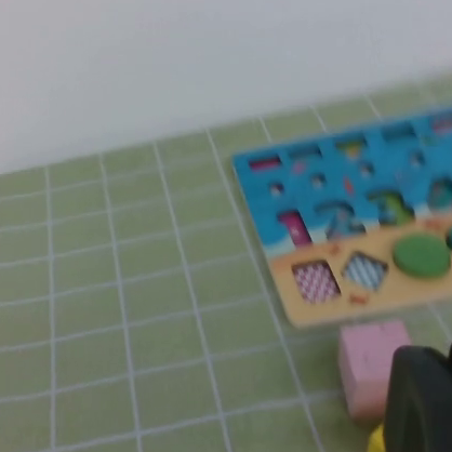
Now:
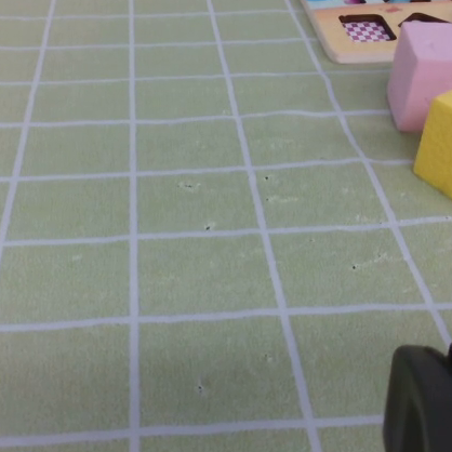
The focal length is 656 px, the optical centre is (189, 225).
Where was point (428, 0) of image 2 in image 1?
[364, 230]
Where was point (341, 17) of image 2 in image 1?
[293, 266]
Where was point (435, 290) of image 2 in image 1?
out of view
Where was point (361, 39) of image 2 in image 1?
[313, 291]
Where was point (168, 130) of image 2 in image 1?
[168, 441]
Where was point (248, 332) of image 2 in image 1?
out of view
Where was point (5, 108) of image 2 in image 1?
[34, 433]
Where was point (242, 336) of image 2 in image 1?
out of view
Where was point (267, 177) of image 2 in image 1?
out of view
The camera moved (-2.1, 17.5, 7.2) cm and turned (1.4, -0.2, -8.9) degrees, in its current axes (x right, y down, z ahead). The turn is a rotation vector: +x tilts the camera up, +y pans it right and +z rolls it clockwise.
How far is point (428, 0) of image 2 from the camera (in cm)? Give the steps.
Same point in image 1: (364, 230)
Lens distortion: small
Without the rotation = (364, 230) rotated by (-1.4, 0.2, 8.9) degrees = (362, 273)
Parallax in y = 273 - 0 = 273 px
Pixels from centre = 273 - 225 = 48 px
Depth = (focal length * move down - pixels from centre * move ahead) / parallax = (656 * 17.5 - 48 * 7.2) / 273 = (11480 - 345.6) / 273 = 11134.4 / 273 = 40.8 cm
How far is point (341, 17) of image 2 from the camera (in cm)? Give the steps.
Same point in image 1: (293, 266)
Lens distortion: small
Without the rotation = (293, 266) rotated by (-1.4, 0.2, 8.9) degrees = (287, 298)
Parallax in y = 298 - 17 = 281 px
Pixels from centre = 298 - 225 = 73 px
Depth = (focal length * move down - pixels from centre * move ahead) / parallax = (656 * 17.5 - 73 * 7.2) / 281 = (11480 - 525.6) / 281 = 10954.4 / 281 = 39.0 cm
